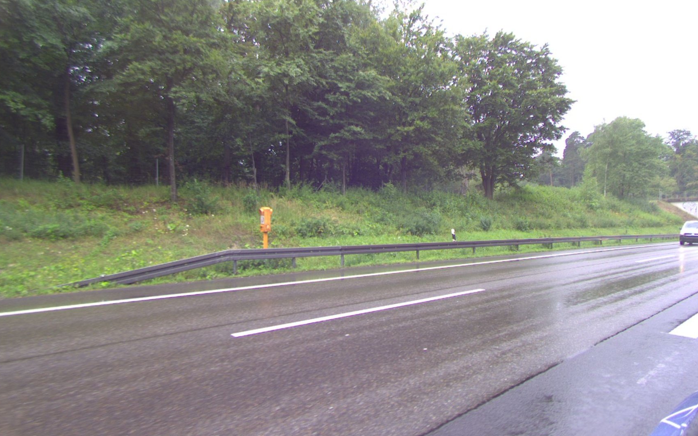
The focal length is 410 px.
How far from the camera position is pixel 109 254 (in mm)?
11527

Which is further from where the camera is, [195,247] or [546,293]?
[195,247]

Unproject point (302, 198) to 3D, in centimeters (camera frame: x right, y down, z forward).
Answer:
(-241, -97, 2095)

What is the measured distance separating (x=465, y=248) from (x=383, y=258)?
493cm

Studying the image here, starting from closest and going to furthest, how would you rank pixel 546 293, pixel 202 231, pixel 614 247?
pixel 546 293 → pixel 202 231 → pixel 614 247

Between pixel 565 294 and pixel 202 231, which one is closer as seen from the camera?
pixel 565 294

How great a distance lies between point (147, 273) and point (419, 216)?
1432cm

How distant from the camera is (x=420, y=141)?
2500cm

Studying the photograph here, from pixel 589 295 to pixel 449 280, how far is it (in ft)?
10.6

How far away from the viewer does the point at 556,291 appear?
884 cm

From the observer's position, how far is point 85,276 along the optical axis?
962cm

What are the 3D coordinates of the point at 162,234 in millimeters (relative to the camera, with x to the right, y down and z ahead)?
(-6183, 514, 13485)

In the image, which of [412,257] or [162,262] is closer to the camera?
[162,262]

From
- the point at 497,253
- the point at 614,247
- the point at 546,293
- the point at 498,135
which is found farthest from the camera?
the point at 498,135

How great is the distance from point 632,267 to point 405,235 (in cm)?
939

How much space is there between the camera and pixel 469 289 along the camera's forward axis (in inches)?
355

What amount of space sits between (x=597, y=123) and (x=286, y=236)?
52000 millimetres

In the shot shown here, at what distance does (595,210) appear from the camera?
41843 millimetres

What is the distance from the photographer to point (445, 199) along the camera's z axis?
94.5ft

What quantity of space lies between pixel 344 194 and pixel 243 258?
39.7 feet

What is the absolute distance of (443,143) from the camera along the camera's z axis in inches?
960

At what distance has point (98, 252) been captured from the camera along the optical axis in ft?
37.7

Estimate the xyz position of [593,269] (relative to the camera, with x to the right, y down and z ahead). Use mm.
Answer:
(7848, 1607, 13025)
